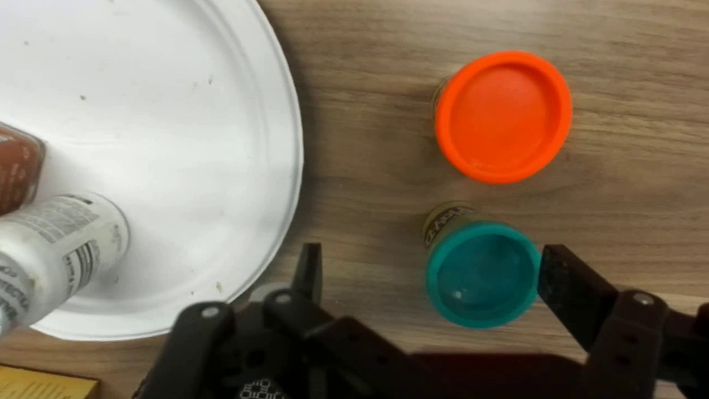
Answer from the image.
The orange-lidded jar @ (503, 118) has a depth from the camera of 158mm.
The camera is separated from the surface at (602, 328) by 95mm.
Taking depth into account, the teal-lidded jar @ (483, 278) and the orange-lidded jar @ (503, 118) are 70mm apart.
The distance separating the surface at (244, 264) and the surface at (602, 328) is roughly 165mm.
From the viewpoint of this photo, the teal-lidded jar @ (483, 278) is 182mm away.
